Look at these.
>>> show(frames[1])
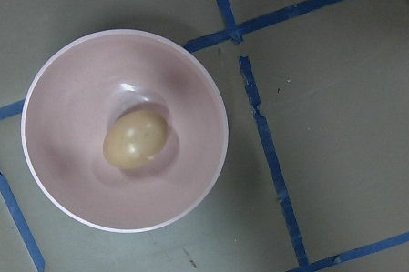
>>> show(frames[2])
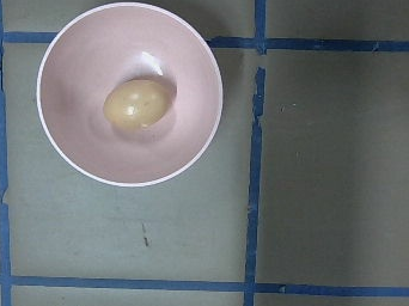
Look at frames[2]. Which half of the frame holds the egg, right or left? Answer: Left.
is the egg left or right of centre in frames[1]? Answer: Left.
